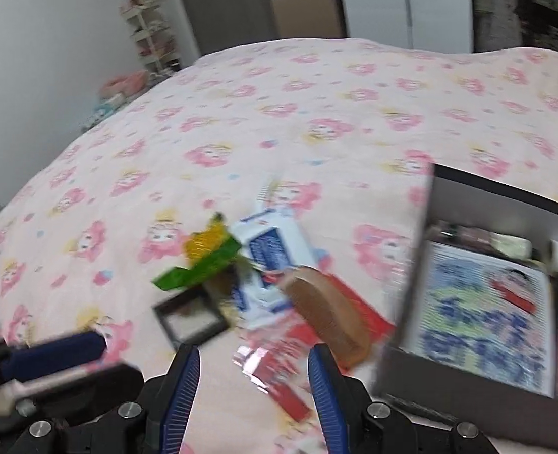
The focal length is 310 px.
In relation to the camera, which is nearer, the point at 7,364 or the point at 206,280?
the point at 7,364

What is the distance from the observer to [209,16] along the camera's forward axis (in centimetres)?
235.1

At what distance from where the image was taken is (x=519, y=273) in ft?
0.881

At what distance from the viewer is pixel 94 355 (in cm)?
12.9

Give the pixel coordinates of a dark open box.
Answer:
(509, 421)

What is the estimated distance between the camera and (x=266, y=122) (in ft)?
2.129

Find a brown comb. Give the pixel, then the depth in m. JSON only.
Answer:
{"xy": [331, 311], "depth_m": 0.300}

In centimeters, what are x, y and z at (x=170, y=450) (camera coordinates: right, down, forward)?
(-2.7, 5.6, 6.0)

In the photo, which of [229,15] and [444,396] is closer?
[444,396]

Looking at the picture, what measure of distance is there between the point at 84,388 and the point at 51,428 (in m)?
0.036

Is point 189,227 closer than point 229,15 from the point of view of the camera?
Yes

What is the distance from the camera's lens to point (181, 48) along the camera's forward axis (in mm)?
2462

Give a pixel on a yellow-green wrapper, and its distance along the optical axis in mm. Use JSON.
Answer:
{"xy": [208, 261], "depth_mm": 329}

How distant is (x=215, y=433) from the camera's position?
0.782 feet

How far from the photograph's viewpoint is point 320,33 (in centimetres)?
179.5

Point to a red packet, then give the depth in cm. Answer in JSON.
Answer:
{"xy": [287, 358], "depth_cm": 28.0}

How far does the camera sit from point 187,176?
0.534m

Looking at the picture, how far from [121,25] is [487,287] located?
2.739 m

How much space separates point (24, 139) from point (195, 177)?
1.835 metres

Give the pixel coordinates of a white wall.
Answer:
[4,51]

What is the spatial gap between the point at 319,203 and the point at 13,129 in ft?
6.764

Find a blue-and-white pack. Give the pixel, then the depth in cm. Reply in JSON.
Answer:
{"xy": [275, 248], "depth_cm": 36.9}

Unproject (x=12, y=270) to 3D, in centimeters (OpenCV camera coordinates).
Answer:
(-52.5, 6.7, 44.6)
